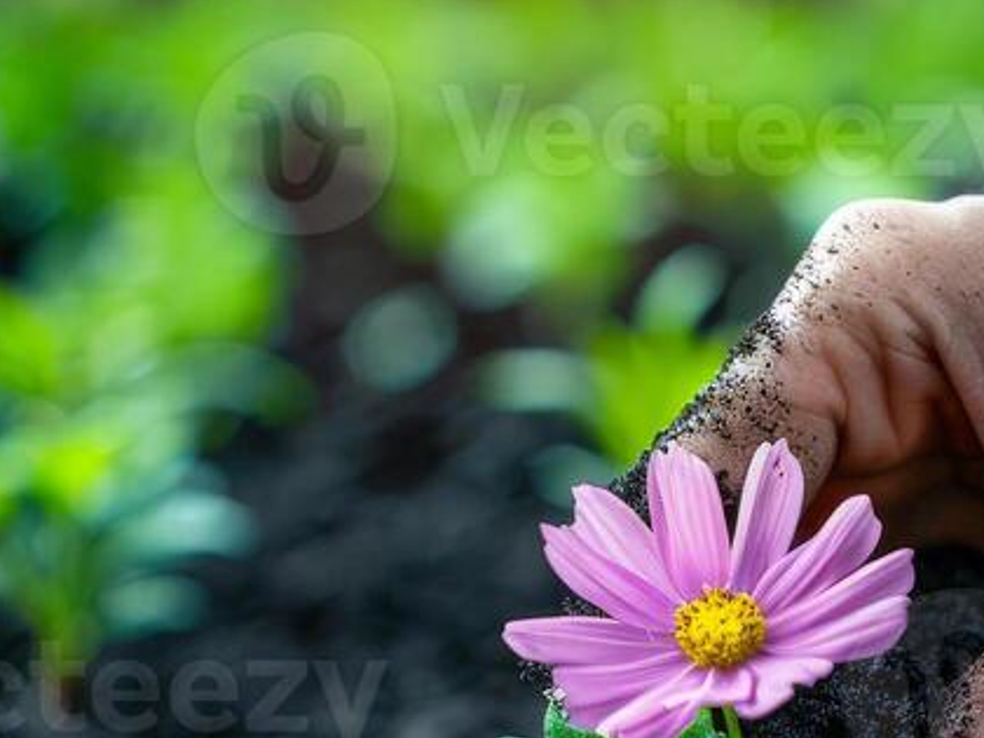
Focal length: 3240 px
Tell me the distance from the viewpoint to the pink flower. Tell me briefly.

Approximately 44.4 cm.

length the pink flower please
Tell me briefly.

Around 5.6 cm, longest side.

